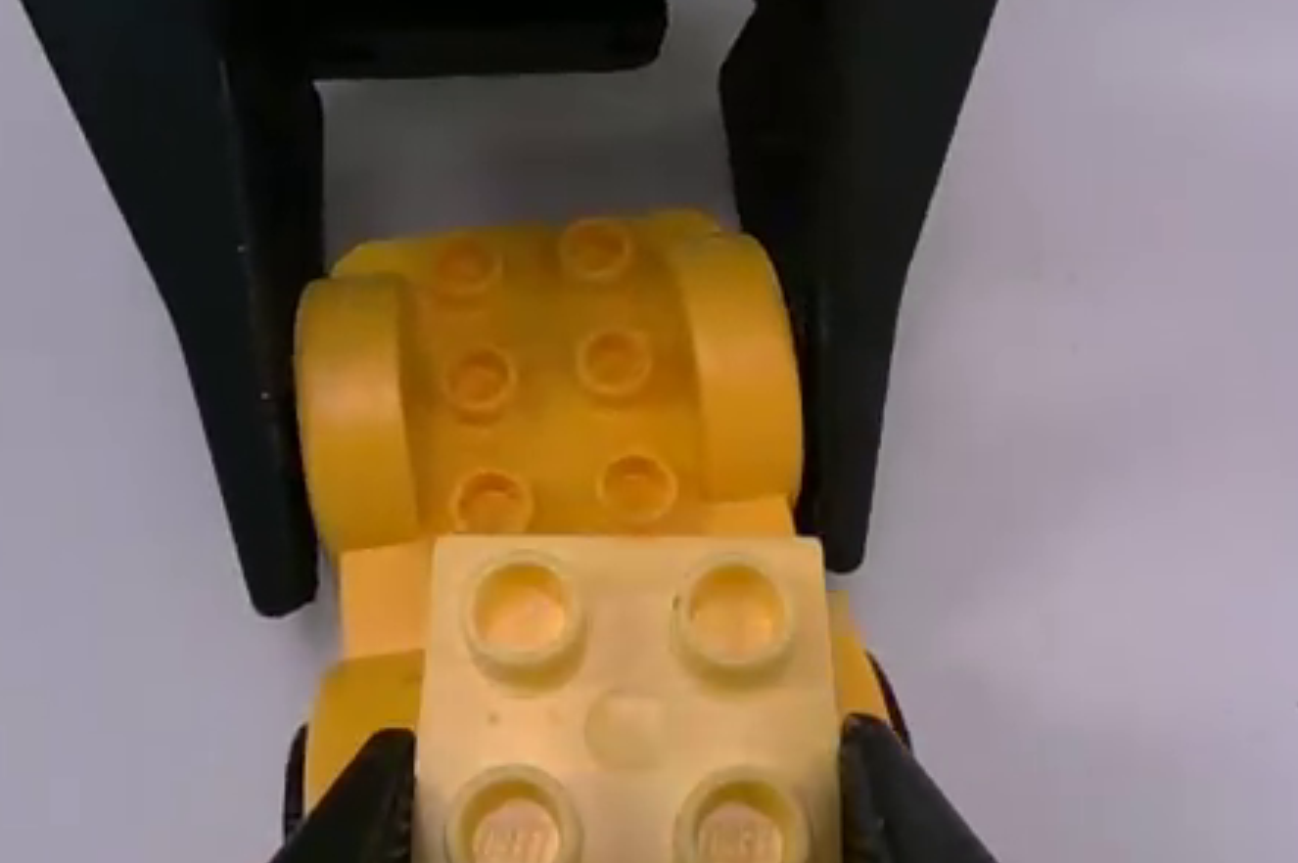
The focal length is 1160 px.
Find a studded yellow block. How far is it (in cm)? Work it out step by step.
Location: (629, 832)
Edge pixels: (418, 798), (835, 798)
Size in pixels = 835 - 418 = 417 px
Physical size ≈ 3.1 cm
Distance from the camera = focal length × physical size / size in pixels = 1160 × 3.1 / 417 = 8.6 cm
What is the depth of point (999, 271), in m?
0.173
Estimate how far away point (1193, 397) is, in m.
0.164
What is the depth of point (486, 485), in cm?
12.4
